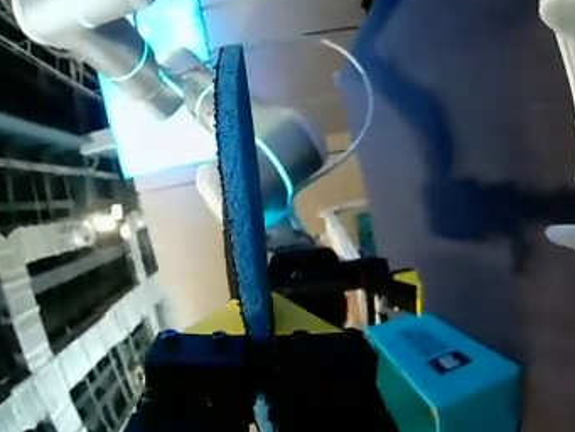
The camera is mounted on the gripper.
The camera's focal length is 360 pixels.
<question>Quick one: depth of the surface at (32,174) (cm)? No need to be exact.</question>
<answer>Estimated at 455 cm.</answer>
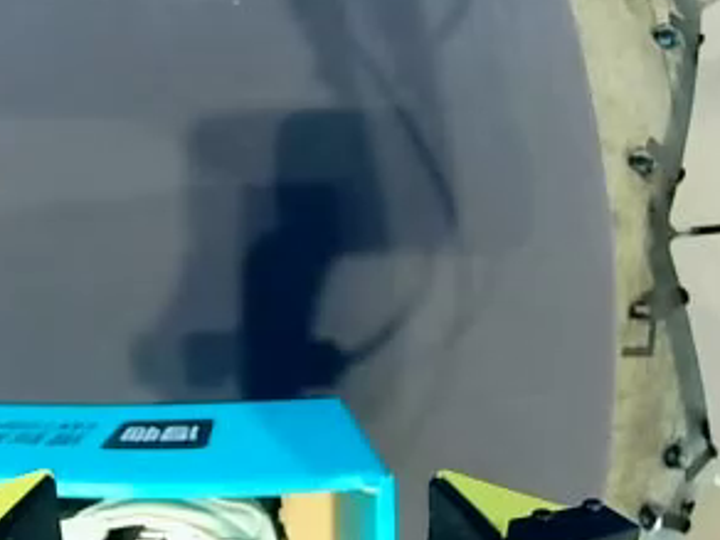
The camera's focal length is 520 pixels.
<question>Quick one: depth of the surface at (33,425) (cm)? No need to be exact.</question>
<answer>Estimated at 26 cm.</answer>
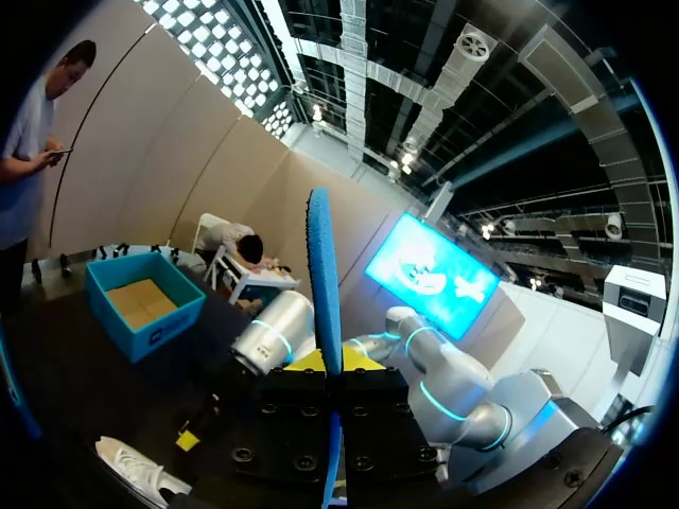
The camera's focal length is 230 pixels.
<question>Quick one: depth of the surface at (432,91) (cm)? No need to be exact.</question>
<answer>Estimated at 289 cm.</answer>
